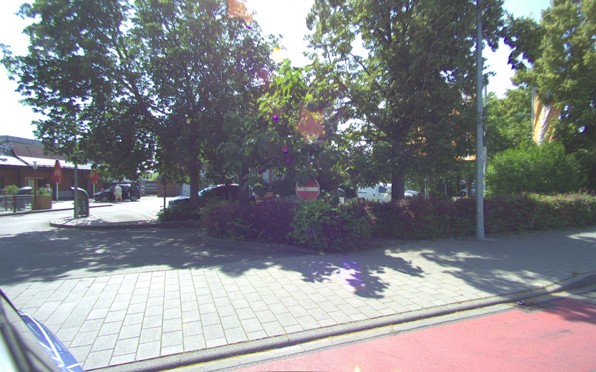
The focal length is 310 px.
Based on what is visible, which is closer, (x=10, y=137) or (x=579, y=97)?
(x=579, y=97)

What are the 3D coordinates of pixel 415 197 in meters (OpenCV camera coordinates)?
(2.91, 0.29, 7.41)

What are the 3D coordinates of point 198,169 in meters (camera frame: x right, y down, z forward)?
(-4.46, -0.69, 14.52)

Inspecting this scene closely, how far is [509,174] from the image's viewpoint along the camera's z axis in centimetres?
1319

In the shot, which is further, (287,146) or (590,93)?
(590,93)

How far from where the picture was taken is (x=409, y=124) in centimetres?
984

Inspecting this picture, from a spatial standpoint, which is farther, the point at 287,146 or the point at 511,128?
the point at 511,128

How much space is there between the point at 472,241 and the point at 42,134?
14984 mm

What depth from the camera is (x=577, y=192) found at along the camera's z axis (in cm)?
1207

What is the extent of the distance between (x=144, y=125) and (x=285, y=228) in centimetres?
1057

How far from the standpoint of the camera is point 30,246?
795cm

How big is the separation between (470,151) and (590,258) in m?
3.51

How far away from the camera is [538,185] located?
12.0 metres

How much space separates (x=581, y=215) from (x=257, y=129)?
1063cm

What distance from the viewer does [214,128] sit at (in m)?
12.5

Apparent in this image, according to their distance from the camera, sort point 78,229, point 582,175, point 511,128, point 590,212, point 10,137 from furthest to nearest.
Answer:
point 10,137, point 511,128, point 582,175, point 78,229, point 590,212

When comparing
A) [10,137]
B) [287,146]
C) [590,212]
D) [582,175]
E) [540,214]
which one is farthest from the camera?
[10,137]

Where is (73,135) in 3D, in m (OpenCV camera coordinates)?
(-8.88, -1.95, 12.51)

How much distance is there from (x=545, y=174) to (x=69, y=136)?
19787mm

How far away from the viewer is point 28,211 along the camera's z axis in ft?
60.9

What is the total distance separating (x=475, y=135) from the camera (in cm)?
856

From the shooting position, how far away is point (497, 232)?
27.4ft

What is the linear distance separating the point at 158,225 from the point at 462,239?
36.9ft
